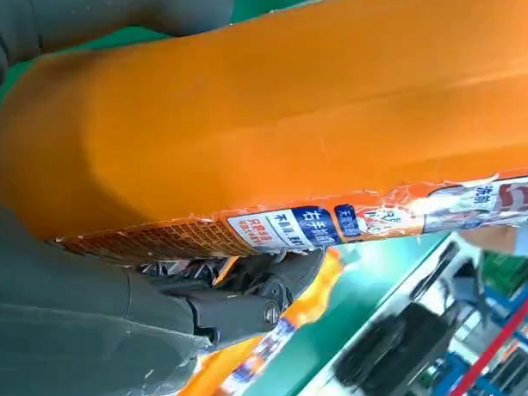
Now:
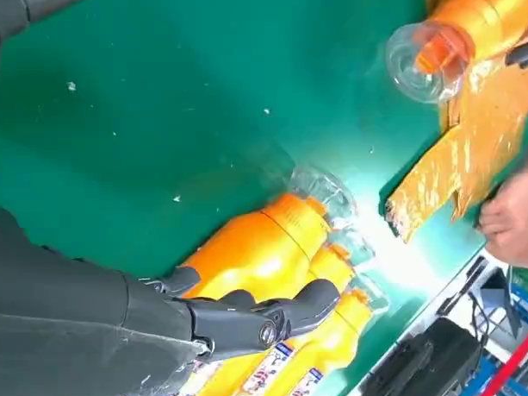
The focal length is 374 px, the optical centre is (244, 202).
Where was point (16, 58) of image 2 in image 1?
out of view
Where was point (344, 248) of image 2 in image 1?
hidden
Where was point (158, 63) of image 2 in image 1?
out of view
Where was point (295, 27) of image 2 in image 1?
out of view
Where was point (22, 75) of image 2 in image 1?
out of view
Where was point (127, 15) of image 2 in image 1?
out of view
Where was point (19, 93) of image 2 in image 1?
out of view
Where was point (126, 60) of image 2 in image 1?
out of view
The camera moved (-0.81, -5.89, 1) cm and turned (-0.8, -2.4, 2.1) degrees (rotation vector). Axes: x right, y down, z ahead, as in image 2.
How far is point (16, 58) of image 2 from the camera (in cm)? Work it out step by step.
In image 1: out of view, so can't triangulate
Estimated depth ≈ 16.1 cm
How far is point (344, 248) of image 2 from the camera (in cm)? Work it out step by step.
In image 1: hidden, so can't triangulate
Estimated depth ≈ 33.2 cm
